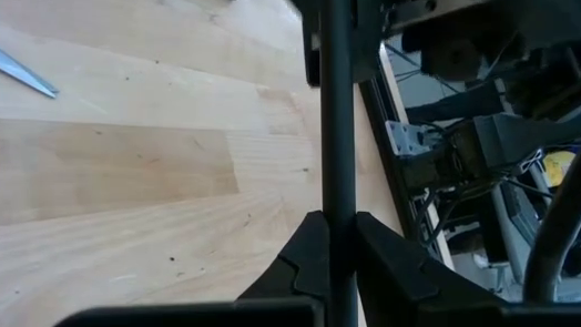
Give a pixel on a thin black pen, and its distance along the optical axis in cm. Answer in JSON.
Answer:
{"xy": [337, 125], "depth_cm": 9.9}

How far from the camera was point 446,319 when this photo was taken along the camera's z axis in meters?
0.047

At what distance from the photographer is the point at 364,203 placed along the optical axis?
41.4 cm

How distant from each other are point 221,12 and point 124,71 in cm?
12.5

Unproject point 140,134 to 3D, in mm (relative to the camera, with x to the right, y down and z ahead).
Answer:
(-88, -17, 214)

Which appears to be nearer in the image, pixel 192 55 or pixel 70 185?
pixel 70 185

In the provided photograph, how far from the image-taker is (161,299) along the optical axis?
194 millimetres

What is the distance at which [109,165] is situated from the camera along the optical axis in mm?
194

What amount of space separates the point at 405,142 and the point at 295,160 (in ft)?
0.831

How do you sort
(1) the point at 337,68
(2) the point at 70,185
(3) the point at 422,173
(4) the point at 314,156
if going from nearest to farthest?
1. (1) the point at 337,68
2. (2) the point at 70,185
3. (4) the point at 314,156
4. (3) the point at 422,173

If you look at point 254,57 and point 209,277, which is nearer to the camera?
point 209,277

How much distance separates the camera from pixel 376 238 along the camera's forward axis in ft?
0.277

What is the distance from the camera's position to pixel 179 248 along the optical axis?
21.2cm

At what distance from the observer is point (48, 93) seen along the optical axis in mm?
181

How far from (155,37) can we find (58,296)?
16.8cm

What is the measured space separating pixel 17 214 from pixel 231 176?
0.423 feet

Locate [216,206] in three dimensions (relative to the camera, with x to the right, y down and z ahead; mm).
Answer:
(-49, 29, 244)

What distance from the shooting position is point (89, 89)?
19.8 centimetres
